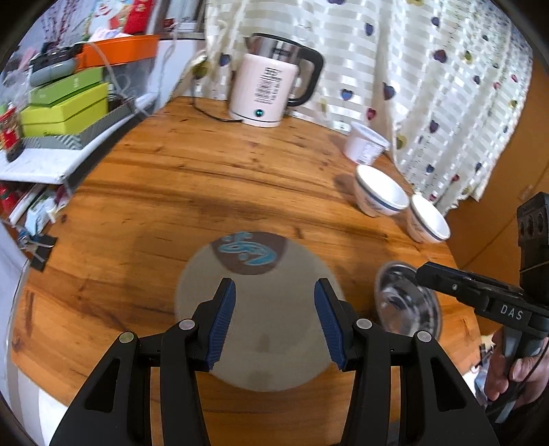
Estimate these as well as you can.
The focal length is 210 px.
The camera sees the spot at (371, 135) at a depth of 46.6 cm.
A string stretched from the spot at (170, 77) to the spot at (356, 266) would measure 75.6 cm.
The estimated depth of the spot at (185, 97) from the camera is 52.2 cm.
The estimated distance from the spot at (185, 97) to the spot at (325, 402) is 75.8 cm.
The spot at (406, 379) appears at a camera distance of 5.3 cm.
